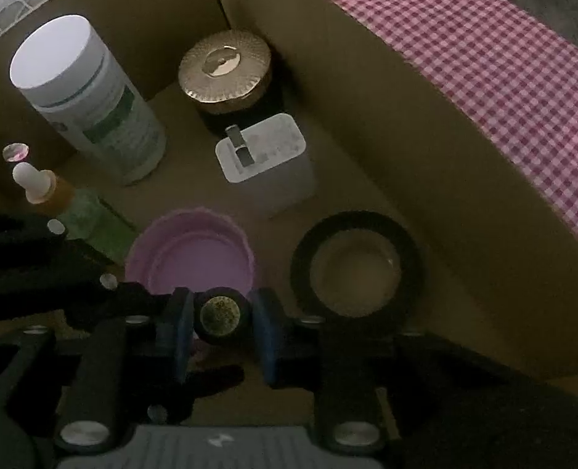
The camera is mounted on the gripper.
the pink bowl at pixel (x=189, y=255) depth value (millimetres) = 260
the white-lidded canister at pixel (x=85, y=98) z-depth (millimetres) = 219
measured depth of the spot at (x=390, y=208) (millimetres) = 261
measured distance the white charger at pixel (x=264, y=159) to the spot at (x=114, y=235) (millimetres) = 102
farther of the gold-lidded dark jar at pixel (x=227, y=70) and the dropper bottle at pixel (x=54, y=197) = gold-lidded dark jar
